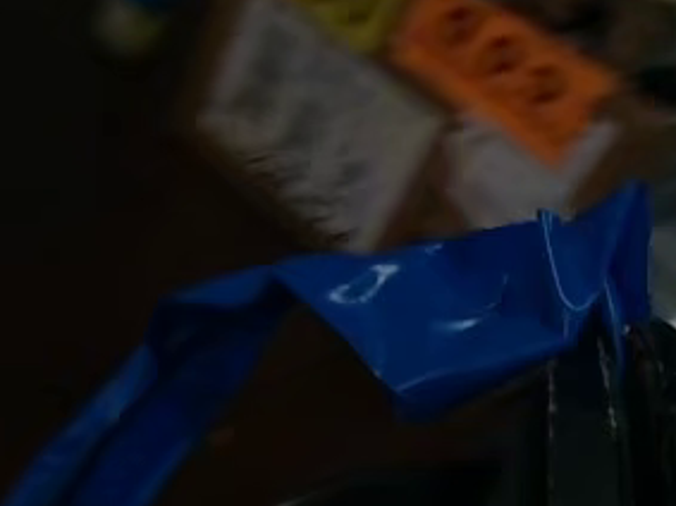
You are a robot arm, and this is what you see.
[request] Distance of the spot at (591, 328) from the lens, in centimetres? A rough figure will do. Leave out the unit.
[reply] 11
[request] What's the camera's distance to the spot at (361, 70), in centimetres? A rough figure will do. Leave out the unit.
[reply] 55
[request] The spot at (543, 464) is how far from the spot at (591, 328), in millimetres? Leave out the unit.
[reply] 29
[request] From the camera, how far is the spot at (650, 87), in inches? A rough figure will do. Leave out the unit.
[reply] 19
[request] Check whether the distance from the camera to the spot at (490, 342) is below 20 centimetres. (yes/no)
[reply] yes
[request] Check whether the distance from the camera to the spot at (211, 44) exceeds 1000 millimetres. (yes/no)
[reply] no
